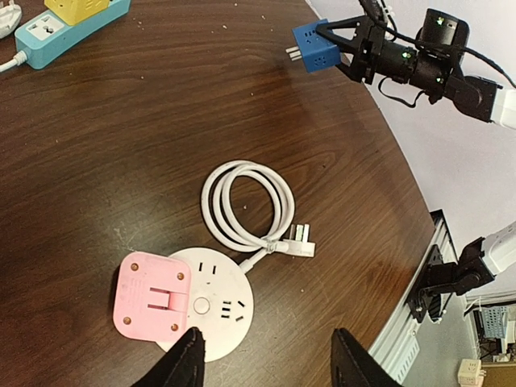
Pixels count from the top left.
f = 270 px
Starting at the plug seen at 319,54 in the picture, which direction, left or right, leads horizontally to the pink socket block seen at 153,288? Left
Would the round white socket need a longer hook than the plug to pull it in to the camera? No
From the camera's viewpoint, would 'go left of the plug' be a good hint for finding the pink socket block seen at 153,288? Yes
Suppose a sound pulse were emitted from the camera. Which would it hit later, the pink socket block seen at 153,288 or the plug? The plug
